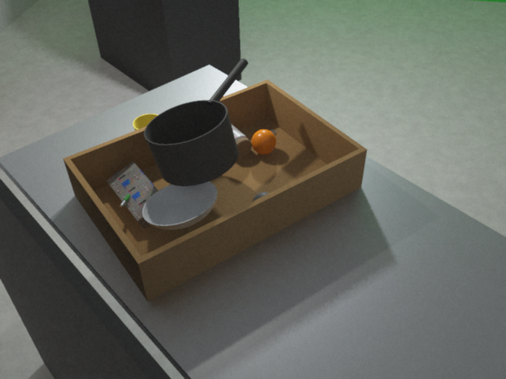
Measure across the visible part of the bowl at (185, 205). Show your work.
Physical span ≈ 16.0 cm
Edge pixels: (143, 208), (214, 204)
Span in the image = √((214 − 143)² + (208 − 204)²) = 71 px
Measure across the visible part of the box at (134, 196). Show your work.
Physical span ≈ 8.0 cm
Edge pixels: (125, 204), (152, 184)
Span in the image = √((152 − 125)² + (204 − 184)²) = 34 px
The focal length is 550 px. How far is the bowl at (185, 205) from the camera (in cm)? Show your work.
Distance = focal length × physical span ÷ span in the image = 550 × 16.0 ÷ 71 = 123.9 cm
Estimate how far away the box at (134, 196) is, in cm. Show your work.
Distance = focal length × physical span ÷ span in the image = 550 × 8.0 ÷ 34 = 129.4 cm
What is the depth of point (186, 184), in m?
1.247
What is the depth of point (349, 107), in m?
3.286
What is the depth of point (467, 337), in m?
1.051
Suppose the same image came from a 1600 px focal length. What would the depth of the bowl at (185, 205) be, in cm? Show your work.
Distance = focal length × physical span ÷ span in the image = 1600 × 16.0 ÷ 71 = 360.6 cm
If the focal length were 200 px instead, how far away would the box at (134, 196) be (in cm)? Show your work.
Distance = focal length × physical span ÷ span in the image = 200 × 8.0 ÷ 34 = 47.1 cm
